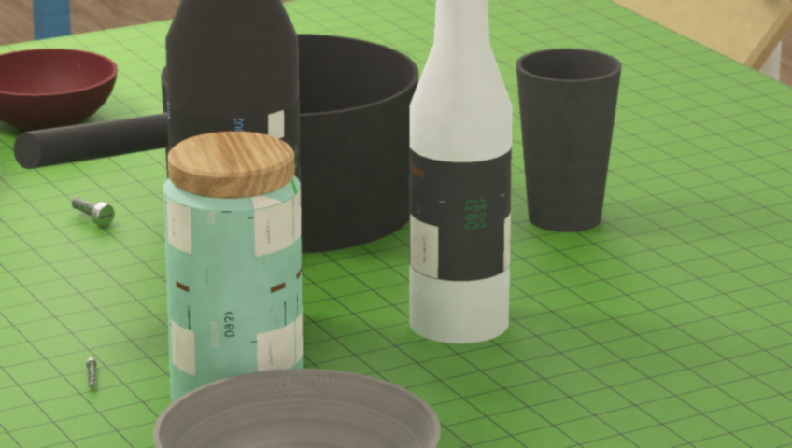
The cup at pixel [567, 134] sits 1.71 metres from the camera.
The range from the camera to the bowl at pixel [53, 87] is 1.98 metres.
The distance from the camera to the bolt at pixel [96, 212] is 1.74 metres.
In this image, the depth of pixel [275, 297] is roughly 1.45 metres.
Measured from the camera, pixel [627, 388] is 1.52 metres away.
